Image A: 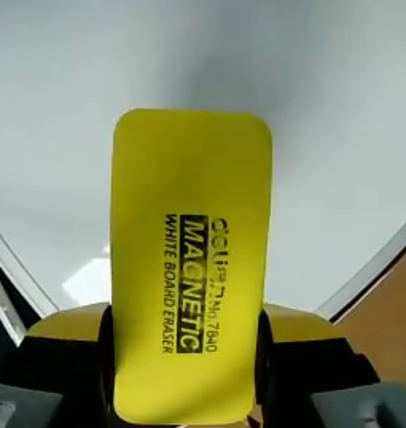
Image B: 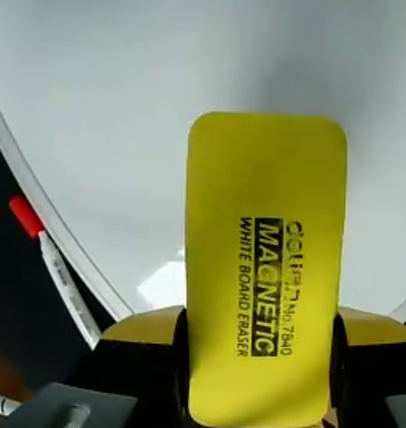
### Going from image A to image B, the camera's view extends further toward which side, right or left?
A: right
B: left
B

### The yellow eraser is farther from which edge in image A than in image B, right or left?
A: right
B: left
A

